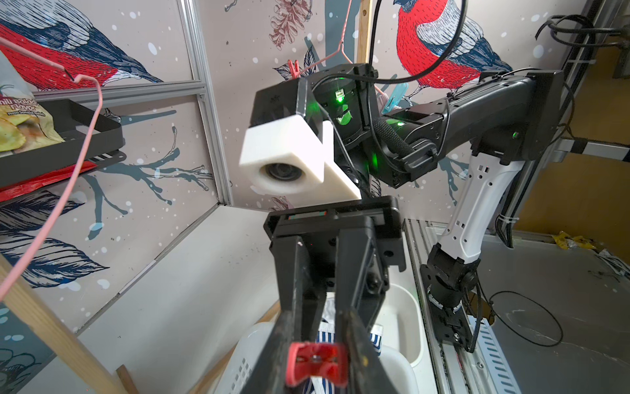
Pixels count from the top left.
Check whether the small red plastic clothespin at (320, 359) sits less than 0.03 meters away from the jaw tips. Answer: Yep
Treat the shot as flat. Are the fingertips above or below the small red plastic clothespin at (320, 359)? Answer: Above
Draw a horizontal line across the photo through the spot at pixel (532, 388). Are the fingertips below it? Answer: Nope
